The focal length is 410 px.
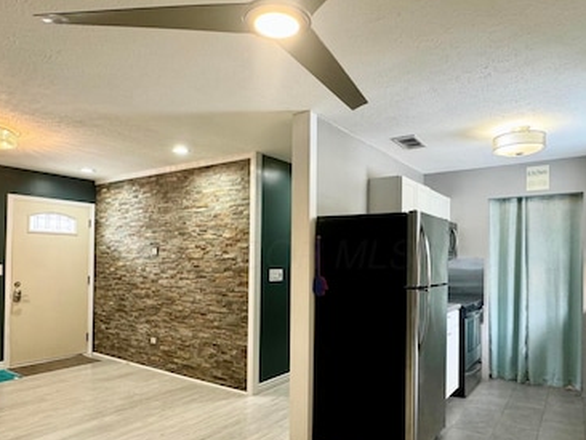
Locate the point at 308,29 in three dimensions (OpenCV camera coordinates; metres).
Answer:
(0.05, -0.60, 1.36)

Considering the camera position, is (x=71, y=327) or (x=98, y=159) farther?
(x=71, y=327)

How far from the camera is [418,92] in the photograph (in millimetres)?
2676

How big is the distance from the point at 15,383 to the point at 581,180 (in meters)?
6.37

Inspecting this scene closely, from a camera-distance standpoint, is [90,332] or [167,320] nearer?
[167,320]

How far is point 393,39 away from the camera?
2.06 m

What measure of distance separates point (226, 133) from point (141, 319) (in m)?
2.86

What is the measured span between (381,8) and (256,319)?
3.17 metres

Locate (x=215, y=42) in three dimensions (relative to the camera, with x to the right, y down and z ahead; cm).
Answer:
(-38, -88, 216)

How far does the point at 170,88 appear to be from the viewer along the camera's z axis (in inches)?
109

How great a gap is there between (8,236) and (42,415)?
2.57 metres

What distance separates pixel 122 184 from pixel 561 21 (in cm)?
524

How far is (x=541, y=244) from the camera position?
448 centimetres

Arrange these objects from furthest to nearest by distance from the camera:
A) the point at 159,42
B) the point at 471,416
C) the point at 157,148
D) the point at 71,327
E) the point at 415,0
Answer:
the point at 71,327 > the point at 157,148 > the point at 471,416 > the point at 159,42 > the point at 415,0

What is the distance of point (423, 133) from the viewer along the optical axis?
3.54 meters

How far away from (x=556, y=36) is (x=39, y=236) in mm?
5829

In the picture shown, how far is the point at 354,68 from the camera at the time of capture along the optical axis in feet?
7.77

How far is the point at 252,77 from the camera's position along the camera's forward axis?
2563 mm

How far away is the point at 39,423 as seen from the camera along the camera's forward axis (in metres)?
3.37

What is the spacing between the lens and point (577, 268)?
4.25m

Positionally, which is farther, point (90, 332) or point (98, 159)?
point (90, 332)

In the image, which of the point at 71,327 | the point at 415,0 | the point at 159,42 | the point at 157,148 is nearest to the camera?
the point at 415,0

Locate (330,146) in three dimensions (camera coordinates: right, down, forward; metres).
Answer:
(0.31, -0.57, 3.34)
